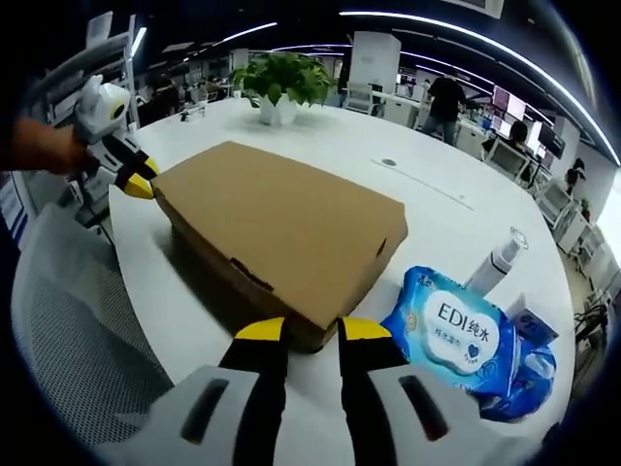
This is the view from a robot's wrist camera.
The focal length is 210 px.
How far away does point [180, 149] sit from the point where this was shot, in cm? Roughly is fine. Format: JSON

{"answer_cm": 54}

Hey, which is nearer the camera, point [147, 272] or the potted plant @ [281, 83]? Format: JSON

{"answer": "point [147, 272]"}

Which is closer to where the photo was taken from, point [446, 202] or point [142, 221]? Format: JSON

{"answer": "point [142, 221]"}

dist point [362, 136] to the potted plant @ [281, 83], in cm? Roughly is fine. Format: JSON

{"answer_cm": 34}

Which sits further from the lens, point [371, 195] or point [400, 161]? Format: JSON

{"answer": "point [400, 161]"}

Compute the norm of the vector from point [446, 202] to point [371, 195]. (in cm) Roughly is fine. Format: JSON

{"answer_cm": 30}

Say the depth of point [362, 136]. (in cm) Roughly is fine. Format: JSON

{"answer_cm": 65}

